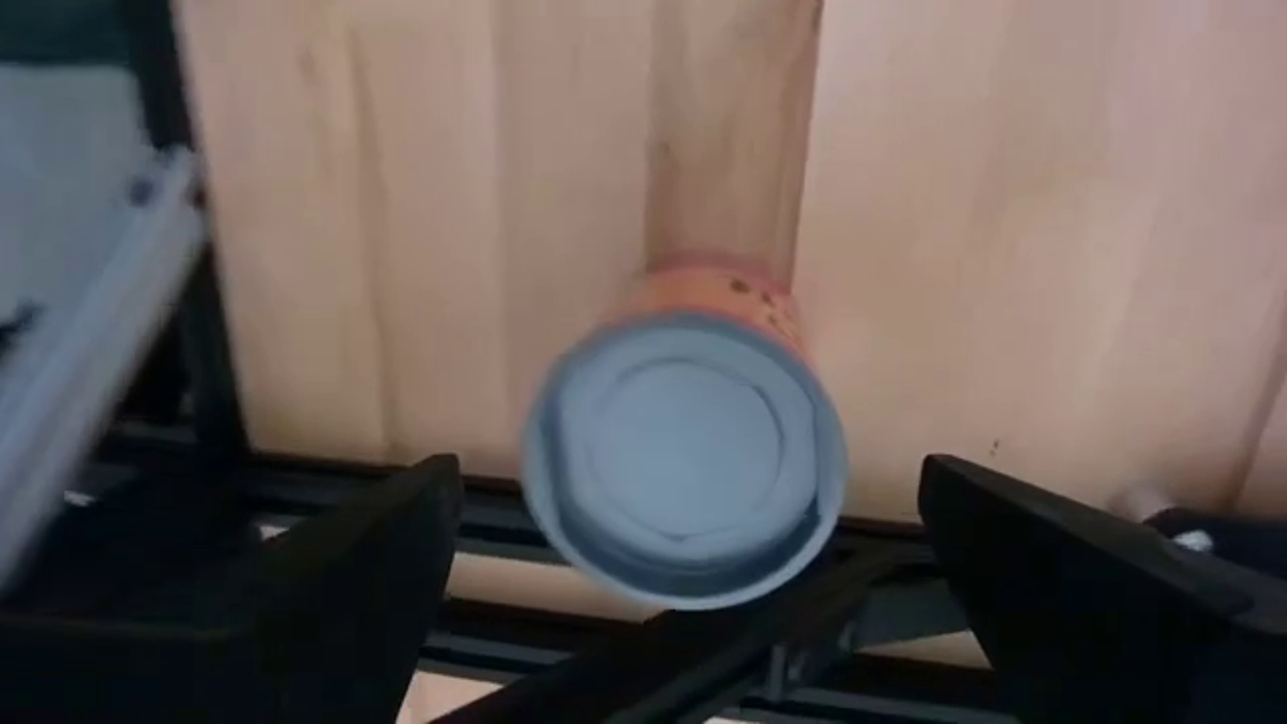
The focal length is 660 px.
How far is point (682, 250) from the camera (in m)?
0.194
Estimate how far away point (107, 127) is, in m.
0.198
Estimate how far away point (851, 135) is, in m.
0.178
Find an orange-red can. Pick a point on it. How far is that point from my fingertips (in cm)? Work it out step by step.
Where the fingertips would meet: at (701, 479), depth: about 10.9 cm
Orange-red can: at (686, 447), depth: about 12.4 cm
Forward = object depth - fingertip depth = 12.4 - 10.9 = 1.5 cm
Right of the fingertips: about -0.1 cm
Down from the fingertips: about -0.3 cm
Distance = sqrt(forward^2 + right^2 + down^2) = sqrt(1.5^2 + (-0.1)^2 + (-0.3)^2) = 1.5 cm
